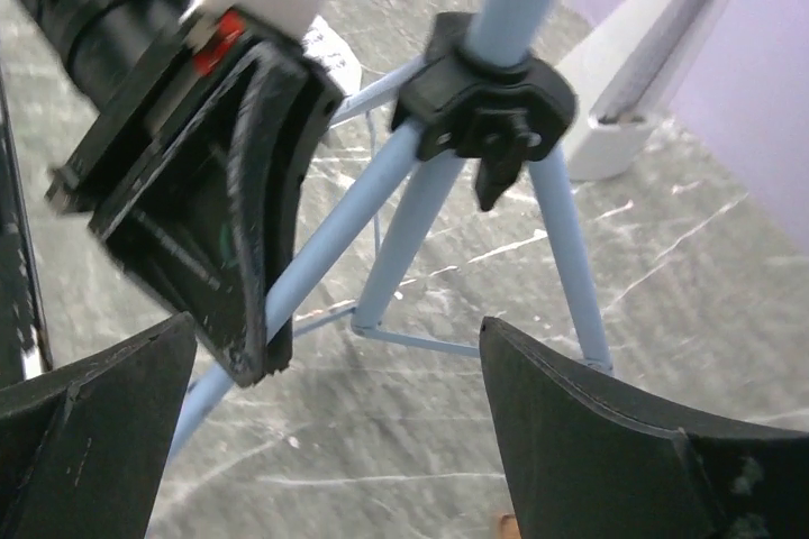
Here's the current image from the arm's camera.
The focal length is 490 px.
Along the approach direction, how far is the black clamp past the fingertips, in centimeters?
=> 5.1 centimetres.
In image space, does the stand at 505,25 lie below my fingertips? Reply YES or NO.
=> NO.
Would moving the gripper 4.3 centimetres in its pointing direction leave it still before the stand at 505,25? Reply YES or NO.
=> YES.
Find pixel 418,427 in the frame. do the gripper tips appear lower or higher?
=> Higher.
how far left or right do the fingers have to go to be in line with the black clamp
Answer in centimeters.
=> 4.9 centimetres to the right.
